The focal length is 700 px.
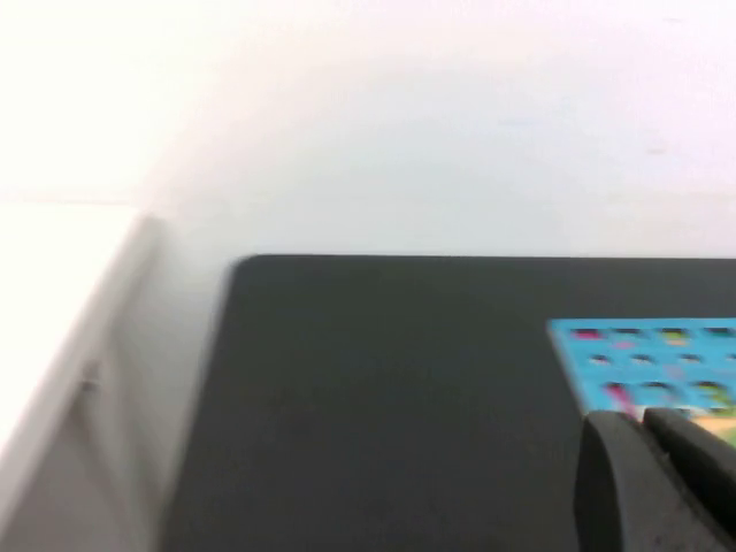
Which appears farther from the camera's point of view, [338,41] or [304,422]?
[338,41]

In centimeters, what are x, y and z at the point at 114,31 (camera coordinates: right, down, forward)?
(-21.2, -20.8, 58.4)

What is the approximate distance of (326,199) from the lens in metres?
0.660

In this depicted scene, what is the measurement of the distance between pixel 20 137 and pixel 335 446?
0.406 metres

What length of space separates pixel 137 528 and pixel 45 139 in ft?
1.419

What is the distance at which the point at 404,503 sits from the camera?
1.431ft

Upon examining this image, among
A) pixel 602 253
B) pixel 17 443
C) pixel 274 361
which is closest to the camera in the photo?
pixel 17 443

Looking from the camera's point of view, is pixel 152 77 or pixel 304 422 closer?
pixel 304 422

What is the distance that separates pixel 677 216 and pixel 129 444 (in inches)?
23.68

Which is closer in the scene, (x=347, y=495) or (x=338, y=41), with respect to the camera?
(x=347, y=495)

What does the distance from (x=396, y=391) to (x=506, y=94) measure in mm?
280

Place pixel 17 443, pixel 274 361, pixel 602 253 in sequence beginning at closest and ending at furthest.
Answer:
pixel 17 443, pixel 274 361, pixel 602 253

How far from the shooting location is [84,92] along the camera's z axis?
1.994ft

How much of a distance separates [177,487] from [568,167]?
436mm

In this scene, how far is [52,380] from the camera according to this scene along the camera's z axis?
0.482 meters

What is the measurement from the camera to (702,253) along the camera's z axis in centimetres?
69.6

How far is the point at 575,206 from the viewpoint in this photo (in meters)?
0.667

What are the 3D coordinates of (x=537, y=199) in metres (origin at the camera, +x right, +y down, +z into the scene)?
(0.158, -0.079, 0.663)

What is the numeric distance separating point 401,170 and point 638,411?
291mm

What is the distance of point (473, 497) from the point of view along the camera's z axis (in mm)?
441

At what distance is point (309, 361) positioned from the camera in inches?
21.81

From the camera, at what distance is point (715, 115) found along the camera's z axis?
0.628 metres

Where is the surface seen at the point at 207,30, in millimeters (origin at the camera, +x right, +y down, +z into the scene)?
(-135, -210, 585)
